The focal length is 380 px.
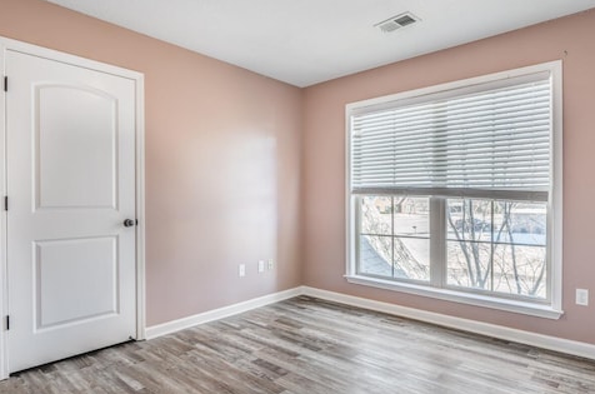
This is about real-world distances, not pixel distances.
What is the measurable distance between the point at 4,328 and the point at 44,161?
112 cm

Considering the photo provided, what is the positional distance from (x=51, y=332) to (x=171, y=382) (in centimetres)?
98

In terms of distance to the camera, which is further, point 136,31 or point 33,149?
point 136,31

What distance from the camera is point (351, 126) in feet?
13.8

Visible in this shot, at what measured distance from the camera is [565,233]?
2835 mm

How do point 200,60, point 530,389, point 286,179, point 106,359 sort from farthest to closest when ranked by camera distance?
point 286,179 > point 200,60 > point 106,359 > point 530,389

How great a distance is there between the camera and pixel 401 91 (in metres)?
3.75

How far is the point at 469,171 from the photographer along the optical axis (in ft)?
10.9

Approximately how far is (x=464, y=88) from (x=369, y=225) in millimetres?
1658

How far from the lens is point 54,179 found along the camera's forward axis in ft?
8.71

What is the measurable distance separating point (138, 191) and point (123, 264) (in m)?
0.60

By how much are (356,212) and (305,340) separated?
164cm

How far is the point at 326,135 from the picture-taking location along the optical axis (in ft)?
14.5

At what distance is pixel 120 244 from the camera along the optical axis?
300 cm

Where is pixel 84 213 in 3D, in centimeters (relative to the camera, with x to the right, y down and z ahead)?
(-159, 12, 280)

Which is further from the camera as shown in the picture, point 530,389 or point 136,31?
point 136,31

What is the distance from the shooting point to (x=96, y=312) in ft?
9.41

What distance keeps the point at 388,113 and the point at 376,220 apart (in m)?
1.14

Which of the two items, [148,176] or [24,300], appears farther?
[148,176]

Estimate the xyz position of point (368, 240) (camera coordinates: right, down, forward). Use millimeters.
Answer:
(783, 486, 4144)

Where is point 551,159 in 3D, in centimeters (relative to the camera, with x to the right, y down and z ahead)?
(195, -29, 288)

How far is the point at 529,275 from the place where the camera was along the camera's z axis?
10.1ft

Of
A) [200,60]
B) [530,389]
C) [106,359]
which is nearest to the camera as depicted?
[530,389]
